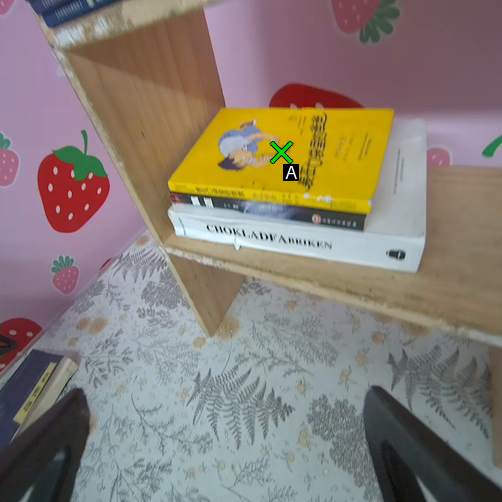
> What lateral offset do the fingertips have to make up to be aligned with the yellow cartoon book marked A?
That's 61 mm right.
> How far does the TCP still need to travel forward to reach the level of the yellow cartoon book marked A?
About 243 mm along the axis.
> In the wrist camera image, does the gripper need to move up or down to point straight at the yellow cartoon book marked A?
Up, toward the yellow cartoon book marked A.
